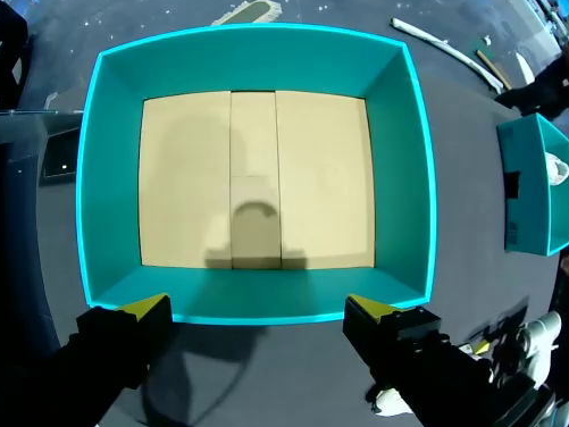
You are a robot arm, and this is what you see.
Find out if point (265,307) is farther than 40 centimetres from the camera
No
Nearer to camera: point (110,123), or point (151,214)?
Point (110,123)
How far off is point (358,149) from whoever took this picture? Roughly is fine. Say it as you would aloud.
Thirty-four centimetres
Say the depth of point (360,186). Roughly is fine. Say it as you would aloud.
Thirty-five centimetres
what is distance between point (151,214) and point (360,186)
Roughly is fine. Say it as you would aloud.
Thirty-one centimetres
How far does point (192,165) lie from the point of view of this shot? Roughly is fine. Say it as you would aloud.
Thirty-two centimetres
